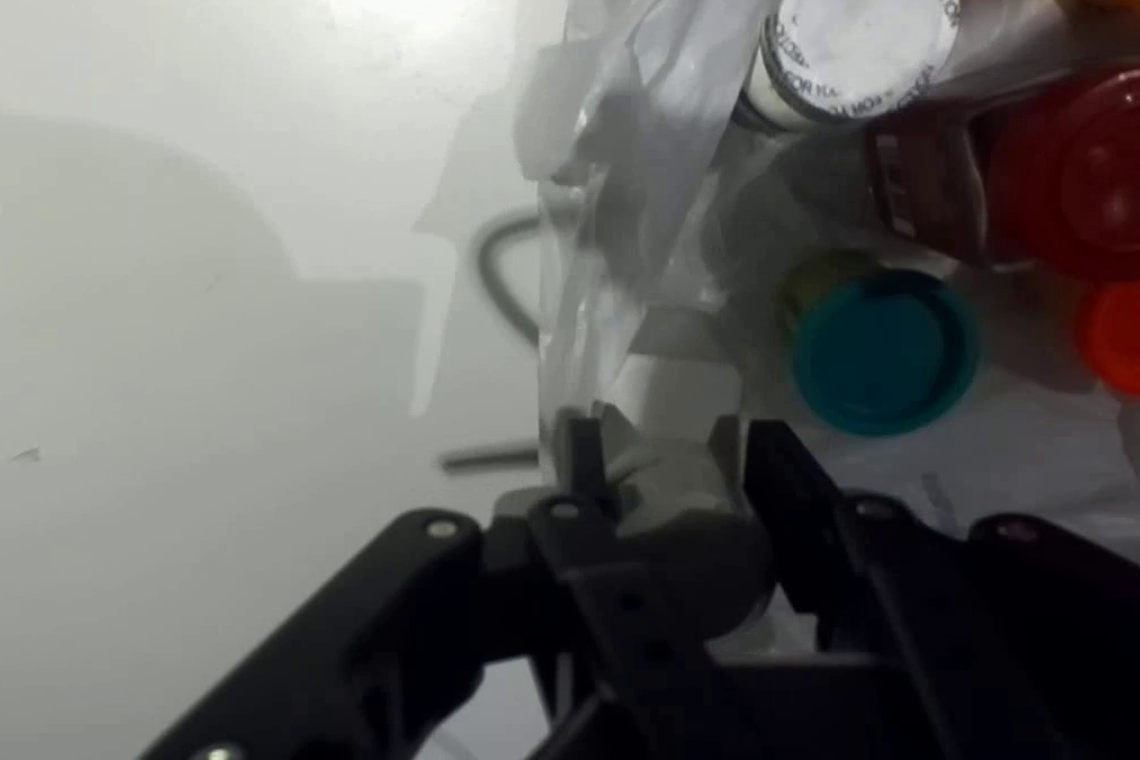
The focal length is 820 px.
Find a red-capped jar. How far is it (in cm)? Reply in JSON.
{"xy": [1075, 172], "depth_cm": 16.4}
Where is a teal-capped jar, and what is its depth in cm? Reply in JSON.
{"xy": [879, 326], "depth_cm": 23.6}
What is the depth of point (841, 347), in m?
0.238
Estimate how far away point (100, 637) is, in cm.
36.4
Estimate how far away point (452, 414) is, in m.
0.312
